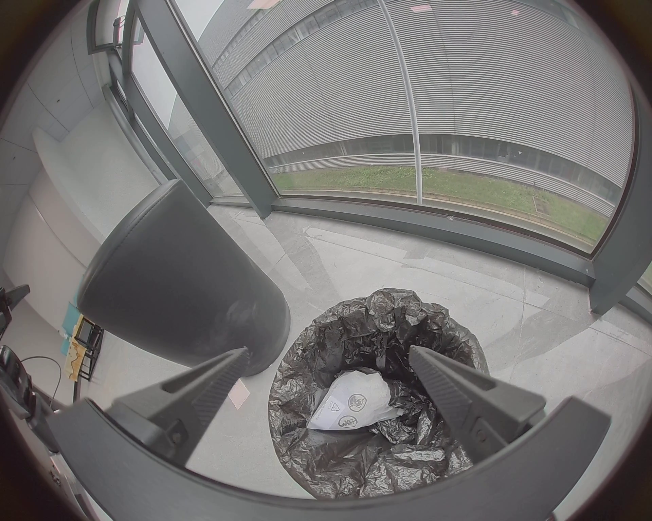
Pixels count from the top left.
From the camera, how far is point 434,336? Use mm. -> Roughly 157mm
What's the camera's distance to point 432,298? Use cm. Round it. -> Roughly 40cm
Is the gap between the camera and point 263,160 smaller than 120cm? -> Yes
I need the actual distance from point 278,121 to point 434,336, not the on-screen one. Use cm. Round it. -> Roughly 79cm
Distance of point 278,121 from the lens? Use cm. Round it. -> Roughly 56cm
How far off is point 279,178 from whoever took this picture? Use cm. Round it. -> Roughly 85cm
